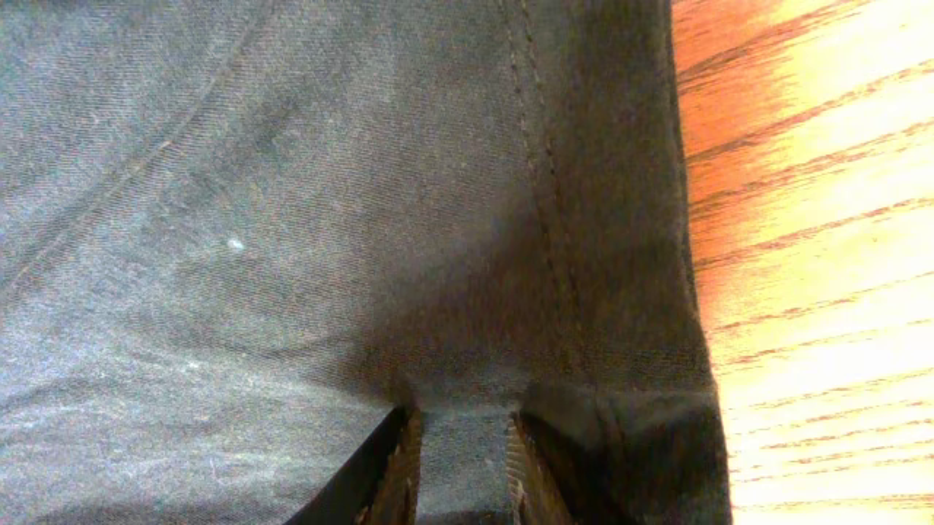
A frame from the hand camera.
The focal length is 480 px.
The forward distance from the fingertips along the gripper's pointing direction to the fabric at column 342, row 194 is 0.9 centimetres.
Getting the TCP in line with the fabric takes 2.1 centimetres to the left and 4.7 centimetres up.
